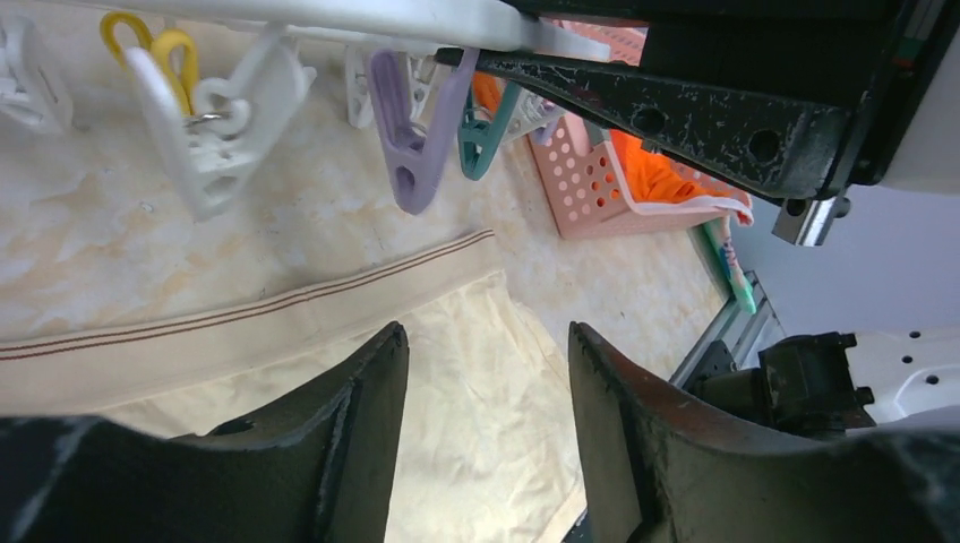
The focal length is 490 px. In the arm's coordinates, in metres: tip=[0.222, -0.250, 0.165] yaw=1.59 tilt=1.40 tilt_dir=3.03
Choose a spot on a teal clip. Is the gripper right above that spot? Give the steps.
Teal clip: at (481, 132)
Where the gripper would land: (312, 414)
Offset right in the picture ≈ 0.003 m
Offset up in the picture ≈ 0.089 m
Picture right, in the arm's axes = (cos(yaw), sin(yaw)) = (cos(1.59), sin(1.59)) = (-0.019, 1.000)
Picture up, in the arm's axes = (-sin(yaw), cos(yaw)) = (-1.000, -0.019)
Move = offset right * picture right + offset up * picture up = 0.003 * (-0.019, 1.000) + 0.089 * (-1.000, -0.019) = (-0.089, 0.001) m
New position = tip + move = (0.222, -0.250) + (-0.089, 0.001) = (0.133, -0.249) m
Distance to move = sqrt((-0.089)^2 + 0.001^2) = 0.089 m
Lined up (within 0.02 m)? 0.089 >= 0.02, so no
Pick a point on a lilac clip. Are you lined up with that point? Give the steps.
Lilac clip: at (414, 153)
Where the gripper would land: (312, 414)
Offset right in the picture ≈ -0.026 m, ignoring height (the point only appears right of the landing spot because of the viewpoint)
Offset up in the picture ≈ 0.065 m
Picture right, in the arm's axes = (cos(yaw), sin(yaw)) = (cos(1.59), sin(1.59)) = (-0.019, 1.000)
Picture up, in the arm's axes = (-sin(yaw), cos(yaw)) = (-1.000, -0.019)
Move = offset right * picture right + offset up * picture up = -0.026 * (-0.019, 1.000) + 0.065 * (-1.000, -0.019) = (-0.065, -0.027) m
New position = tip + move = (0.222, -0.250) + (-0.065, -0.027) = (0.157, -0.277) m
Distance to move = sqrt((-0.065)^2 + (-0.027)^2) = 0.070 m
Lined up (within 0.02 m)? 0.070 >= 0.02, so no
